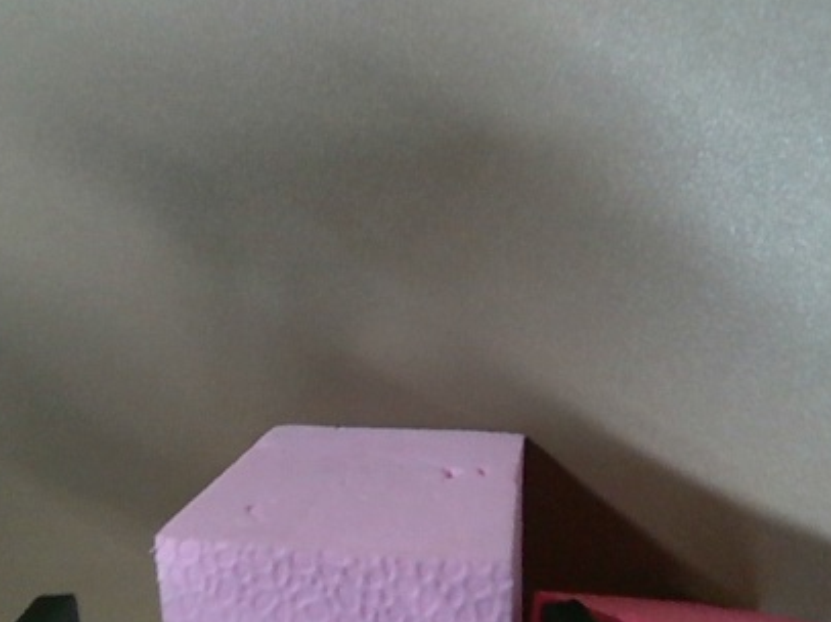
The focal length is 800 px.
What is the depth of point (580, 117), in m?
0.162
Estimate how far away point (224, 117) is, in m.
0.181
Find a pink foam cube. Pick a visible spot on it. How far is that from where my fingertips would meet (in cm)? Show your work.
Where the fingertips would meet: at (315, 604), depth ≈ 16.4 cm
Pink foam cube: at (336, 578), depth ≈ 12.1 cm
Forward = object depth - fingertip depth = 12.1 - 16.4 = -4.3 cm
Right of the fingertips ≈ 0.6 cm
Down from the fingertips ≈ -2.0 cm
Total distance = √(forward² + right² + down²) = √((-4.3)² + 0.6² + (-2.0)²) = 4.8 cm
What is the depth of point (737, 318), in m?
0.161
